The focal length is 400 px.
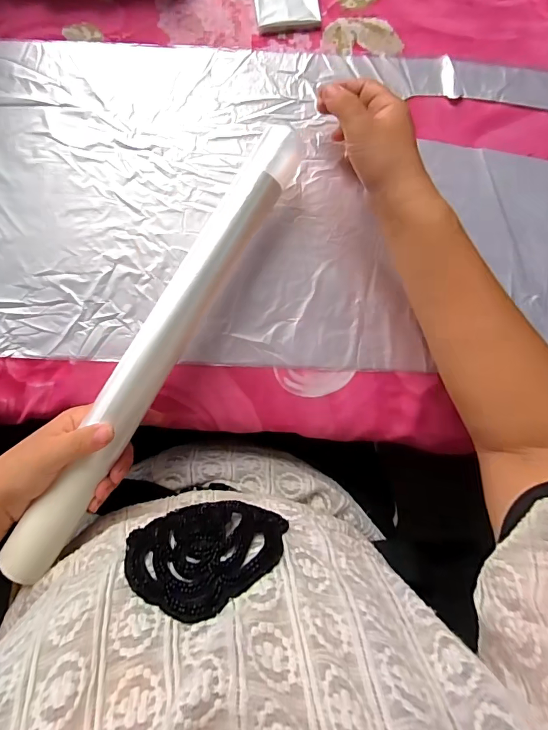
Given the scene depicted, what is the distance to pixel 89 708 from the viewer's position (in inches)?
8.19

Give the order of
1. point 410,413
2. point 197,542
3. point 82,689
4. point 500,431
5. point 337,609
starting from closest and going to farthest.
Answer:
point 82,689, point 337,609, point 197,542, point 500,431, point 410,413

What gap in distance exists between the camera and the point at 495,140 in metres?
0.383

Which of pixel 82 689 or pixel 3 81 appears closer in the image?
pixel 82 689

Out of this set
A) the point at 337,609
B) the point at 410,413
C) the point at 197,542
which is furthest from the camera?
the point at 410,413

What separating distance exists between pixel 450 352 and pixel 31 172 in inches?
15.68

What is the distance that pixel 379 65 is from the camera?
0.358 m

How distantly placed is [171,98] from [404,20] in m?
0.246

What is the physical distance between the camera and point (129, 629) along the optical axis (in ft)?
0.777

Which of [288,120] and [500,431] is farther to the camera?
[288,120]

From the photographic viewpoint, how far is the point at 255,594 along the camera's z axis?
0.249 m

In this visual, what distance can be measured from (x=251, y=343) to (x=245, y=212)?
0.118 meters

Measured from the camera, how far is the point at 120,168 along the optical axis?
0.335 m

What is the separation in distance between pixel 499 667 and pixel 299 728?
120 millimetres

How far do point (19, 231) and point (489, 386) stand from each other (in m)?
0.409

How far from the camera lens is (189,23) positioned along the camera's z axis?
328mm

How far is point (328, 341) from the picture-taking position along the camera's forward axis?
1.230 feet

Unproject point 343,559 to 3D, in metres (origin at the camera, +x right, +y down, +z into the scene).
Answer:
(0.039, 0.113, 0.289)

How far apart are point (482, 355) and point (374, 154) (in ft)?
0.538

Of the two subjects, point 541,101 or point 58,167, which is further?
point 541,101

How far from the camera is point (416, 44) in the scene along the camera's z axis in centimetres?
35.8

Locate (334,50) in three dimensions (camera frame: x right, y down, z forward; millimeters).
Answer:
(59, -317, 351)

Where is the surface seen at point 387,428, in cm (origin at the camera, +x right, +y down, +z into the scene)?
(9.7, 4.6, 39.5)
